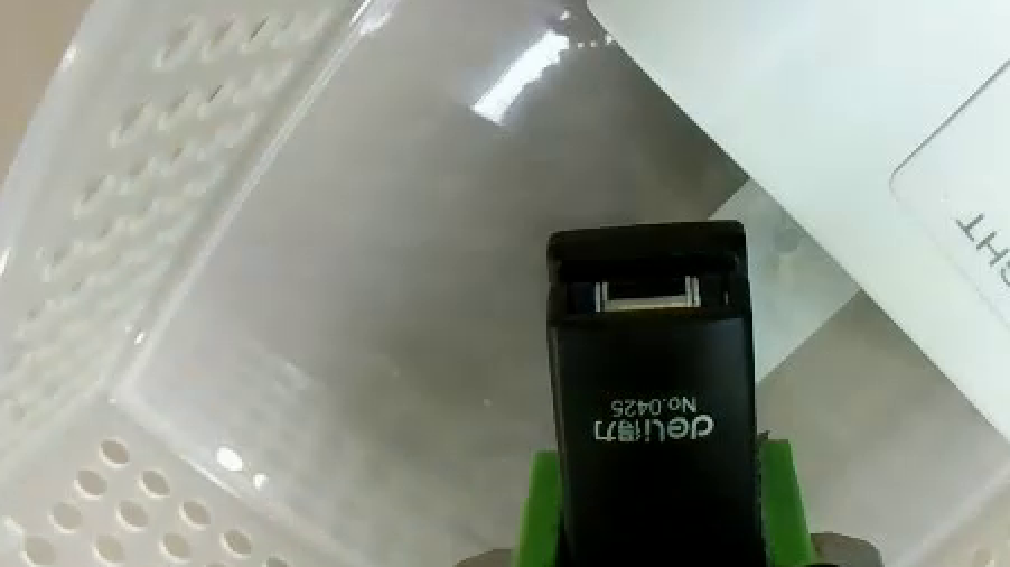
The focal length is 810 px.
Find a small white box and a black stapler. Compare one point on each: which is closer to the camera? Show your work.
Small white box: at (937, 113), depth ≈ 8.7 cm
Black stapler: at (646, 451), depth ≈ 10.8 cm
Compare the depths: 8.7 < 10.8
Closer: small white box
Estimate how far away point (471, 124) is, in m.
0.153
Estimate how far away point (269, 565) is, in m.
0.170
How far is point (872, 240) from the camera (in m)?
0.096
